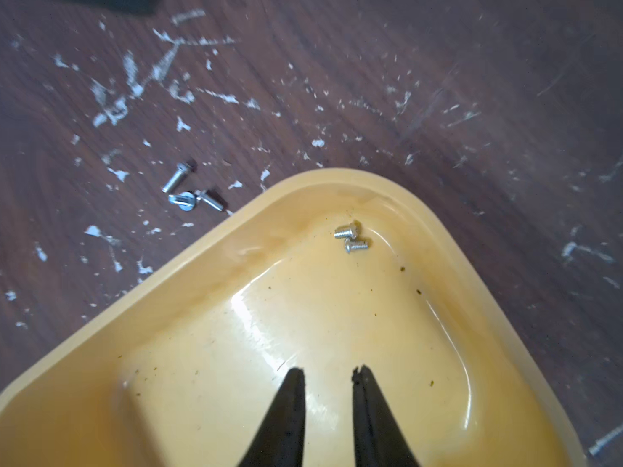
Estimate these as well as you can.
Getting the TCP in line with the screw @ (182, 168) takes 9.3 cm left and 3.8 cm up.
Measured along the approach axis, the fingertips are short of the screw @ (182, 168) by 11.8 cm.
